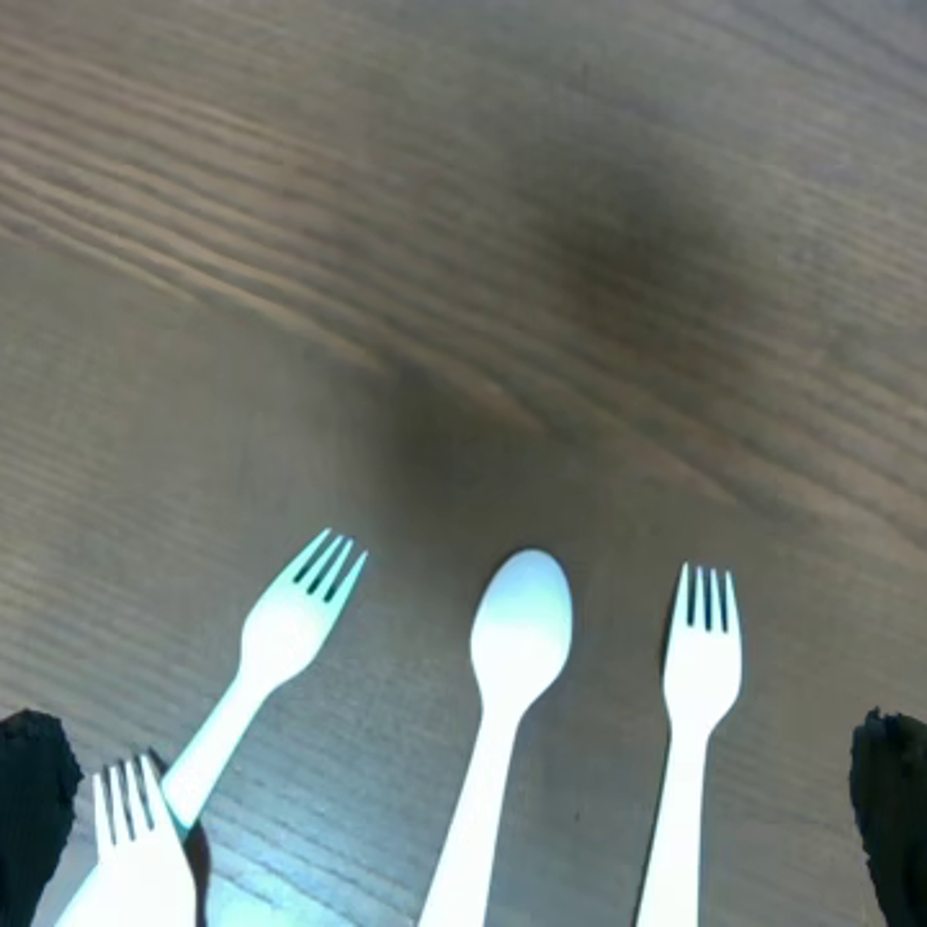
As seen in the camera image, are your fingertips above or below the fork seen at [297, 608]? The fingertips appear below the fork seen at [297, 608] in the camera image.
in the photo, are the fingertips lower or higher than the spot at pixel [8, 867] The fingertips are higher in the photo.
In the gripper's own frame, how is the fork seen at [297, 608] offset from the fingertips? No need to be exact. Shift 5 centimetres left, 9 centimetres down and 16 centimetres forward.
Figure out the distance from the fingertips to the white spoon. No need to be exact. 19 centimetres in a straight line.
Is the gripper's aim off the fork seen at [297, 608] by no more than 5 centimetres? no
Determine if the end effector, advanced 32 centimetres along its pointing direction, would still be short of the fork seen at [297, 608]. no
